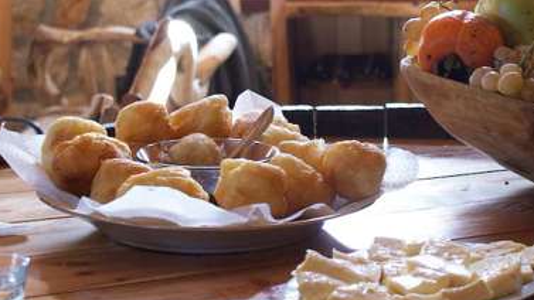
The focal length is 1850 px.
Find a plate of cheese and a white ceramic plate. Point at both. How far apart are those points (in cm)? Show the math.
Plate of cheese: at (418, 280), depth ~ 138.0 cm
White ceramic plate: at (206, 235), depth ~ 150.9 cm
Gap across the image ~ 17.1 cm
Depth gap = 150.9 - 138.0 = 12.9 cm
Straight-line distance = sqrt(gap across the image**2 + depth gap**2) = sqrt(17.1**2 + 12.9**2) = 21.4 cm
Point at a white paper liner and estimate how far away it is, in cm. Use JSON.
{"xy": [176, 198], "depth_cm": 149.6}
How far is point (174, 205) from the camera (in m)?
1.492
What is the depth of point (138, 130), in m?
1.665
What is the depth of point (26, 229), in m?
1.614
